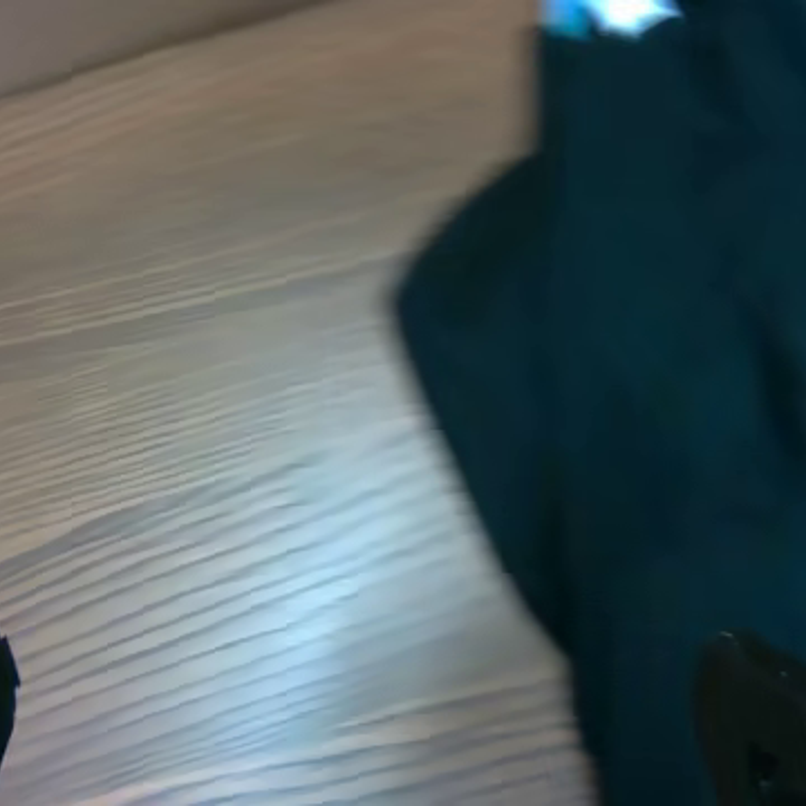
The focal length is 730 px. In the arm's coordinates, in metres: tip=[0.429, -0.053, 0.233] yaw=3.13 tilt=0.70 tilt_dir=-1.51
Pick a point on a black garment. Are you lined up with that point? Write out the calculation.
Black garment: pixel (739, 334)
Where the gripper would land if it went straight down: (384, 618)
Offset right in the image ~ 0.162 m
Offset up in the image ~ 0.125 m
Image right, in the arm's axes = (cos(yaw), sin(yaw)) = (cos(3.13), sin(3.13)) = (-1.000, 0.012)
Image up, in the arm's axes = (-sin(yaw), cos(yaw)) = (-0.012, -1.000)
Move = offset right * image right + offset up * image up = 0.162 * (-1.000, 0.012) + 0.125 * (-0.012, -1.000) = (-0.164, -0.123) m
New position = tip + move = (0.429, -0.053) + (-0.164, -0.123) = (0.265, -0.176) m
Length of the move = sqrt((-0.164)**2 + (-0.123)**2) = 0.205 m
Lined up (within 0.02 m)? 0.205 >= 0.02, so no
